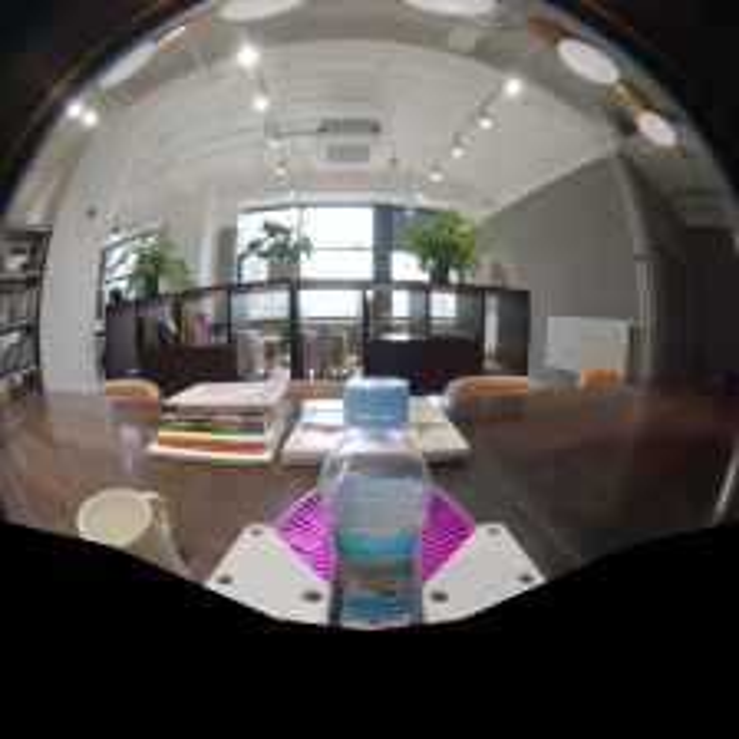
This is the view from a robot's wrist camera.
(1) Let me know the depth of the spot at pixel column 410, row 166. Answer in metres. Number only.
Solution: 4.86
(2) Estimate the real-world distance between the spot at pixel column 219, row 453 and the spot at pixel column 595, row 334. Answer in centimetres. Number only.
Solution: 363
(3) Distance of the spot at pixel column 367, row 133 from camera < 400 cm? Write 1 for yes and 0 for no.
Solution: 1
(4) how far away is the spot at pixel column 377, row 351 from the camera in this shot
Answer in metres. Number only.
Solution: 1.58
